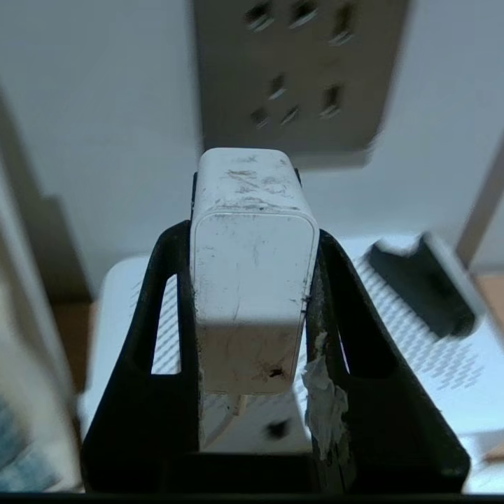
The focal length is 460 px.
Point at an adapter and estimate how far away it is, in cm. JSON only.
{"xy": [254, 258], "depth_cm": 10.8}
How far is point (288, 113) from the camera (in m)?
0.222
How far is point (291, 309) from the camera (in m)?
0.114
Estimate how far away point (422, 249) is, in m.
0.245
